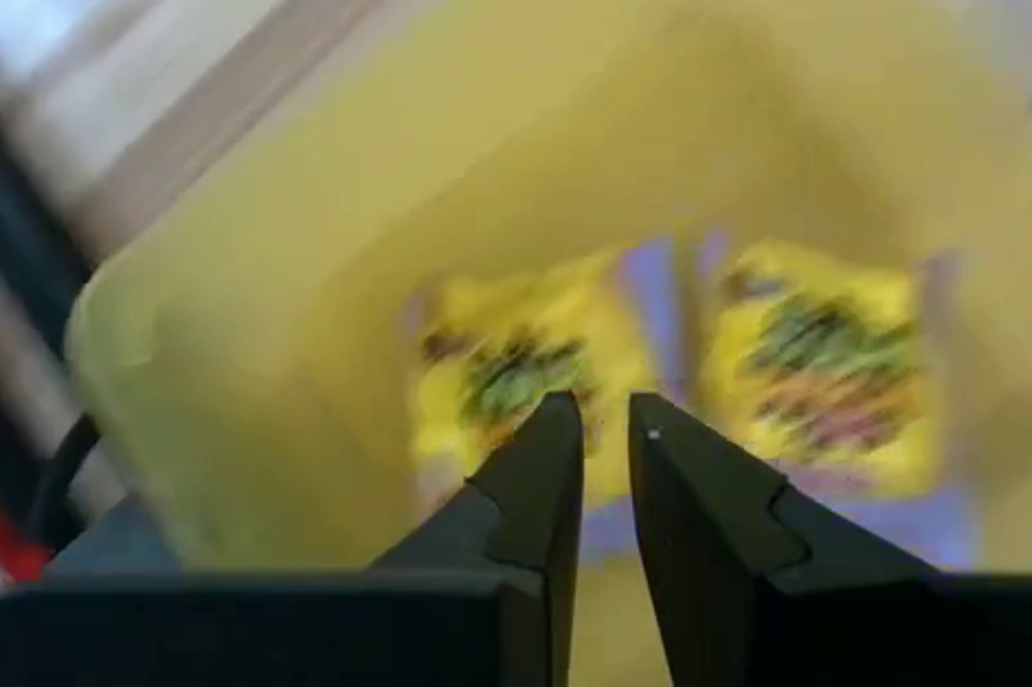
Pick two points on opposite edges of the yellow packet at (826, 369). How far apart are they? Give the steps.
Real span ≈ 5.3 cm
Edges: (704, 361), (936, 377)
Span in the image = √((936 - 704)² + (377 - 361)²) = 233 px
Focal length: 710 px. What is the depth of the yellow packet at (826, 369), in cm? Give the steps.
Distance from the camera = focal length · real span / span in the image = 710 · 5.3 / 233 = 16.2 cm
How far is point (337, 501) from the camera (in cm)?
20.8
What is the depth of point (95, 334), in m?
0.16
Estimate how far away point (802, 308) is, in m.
0.17
